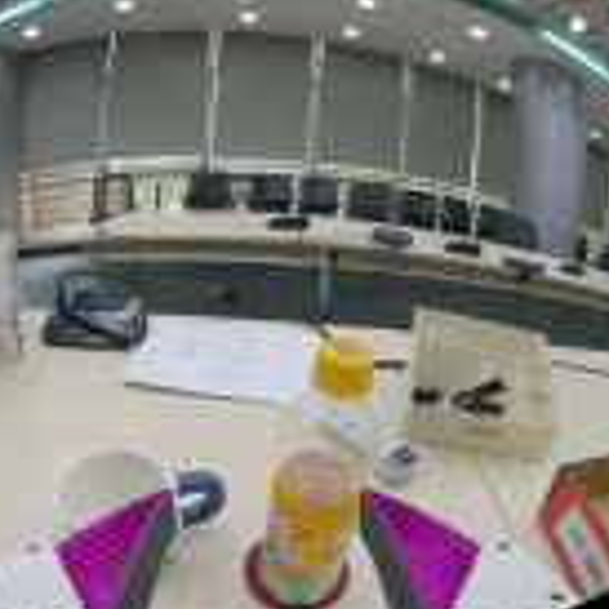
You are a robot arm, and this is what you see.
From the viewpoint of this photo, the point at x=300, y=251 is 1.7 metres away.
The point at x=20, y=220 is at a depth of 4.1 metres.
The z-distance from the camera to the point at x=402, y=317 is 2.0 metres.
